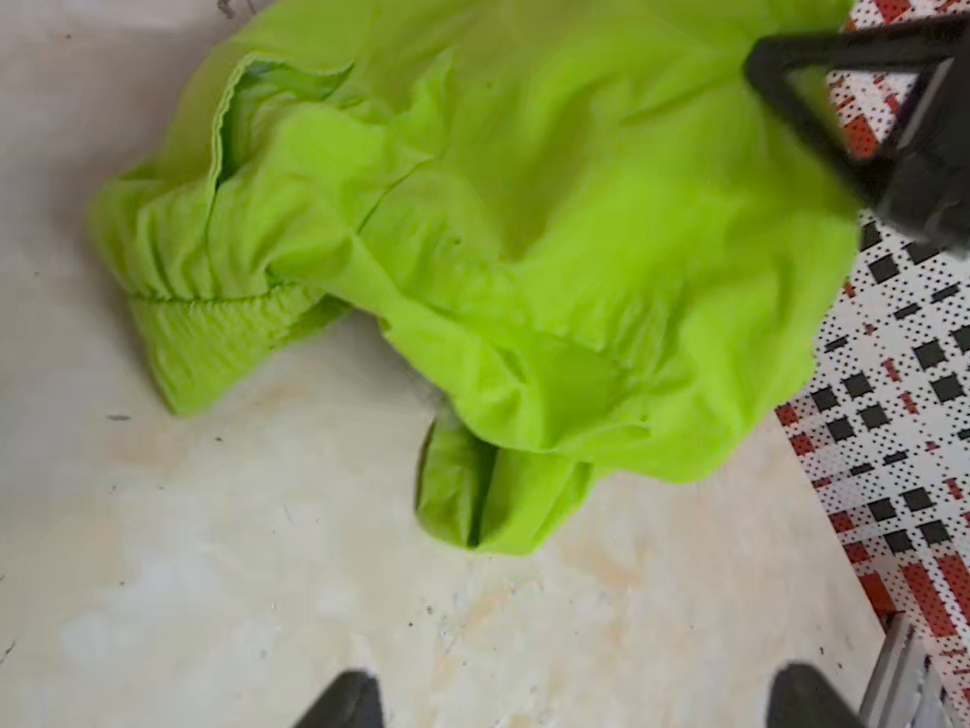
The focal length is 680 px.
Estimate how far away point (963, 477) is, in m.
0.590
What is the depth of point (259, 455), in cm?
27.7
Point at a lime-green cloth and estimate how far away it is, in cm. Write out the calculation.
Position in the image: (486, 150)
Endpoints: (92, 229), (856, 229)
Span in the image = 856 - 92 = 764 px
Physical span ≈ 27.8 cm
Depth = focal length × physical span / span in the image = 680 × 27.8 / 764 = 24.7 cm
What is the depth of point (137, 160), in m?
0.289
